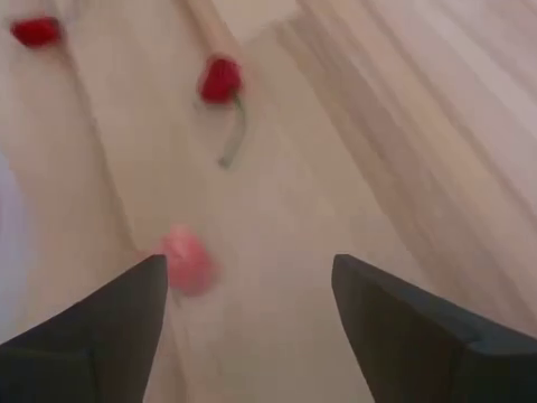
If the red chili @ x=219, y=82 were mistakenly moved to exactly where the red strawberry @ x=36, y=31 is, would it shift to the left or right?
=> left
If a tool must reach the red chili @ x=219, y=82 from the side not facing the red strawberry @ x=36, y=31, is that right or left, from the camera's view?
=> right
